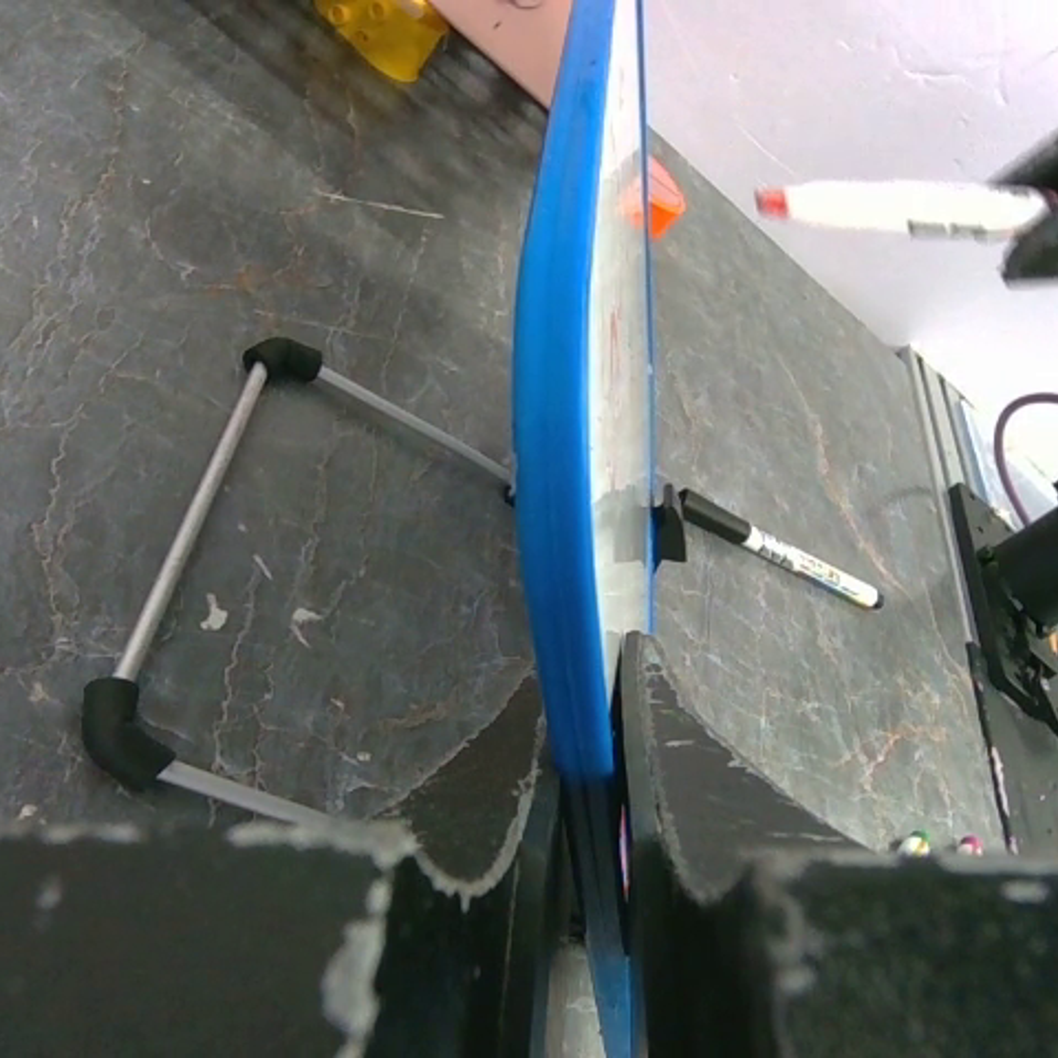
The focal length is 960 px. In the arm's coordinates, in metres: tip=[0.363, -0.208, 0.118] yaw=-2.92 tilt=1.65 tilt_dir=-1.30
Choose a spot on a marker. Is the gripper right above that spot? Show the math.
Marker: pixel (708, 516)
Spot straight below the gripper: (308, 904)
Gap right in the picture: about 0.140 m
Gap up in the picture: about 0.212 m
Picture right, in the arm's axes = (cos(yaw), sin(yaw)) = (cos(-2.92), sin(-2.92)) = (-0.976, -0.220)
Picture up, in the arm's axes = (-sin(yaw), cos(yaw)) = (0.220, -0.976)
Move = gap right * picture right + gap up * picture up = 0.140 * (-0.976, -0.220) + 0.212 * (0.220, -0.976) = (-0.090, -0.238) m
Goal = tip + move = (0.363, -0.208) + (-0.090, -0.238) = (0.273, -0.446) m
Distance to move = sqrt((-0.090)^2 + (-0.238)^2) = 0.254 m
Lined up (within 0.02 m)? 0.254 >= 0.02, so no
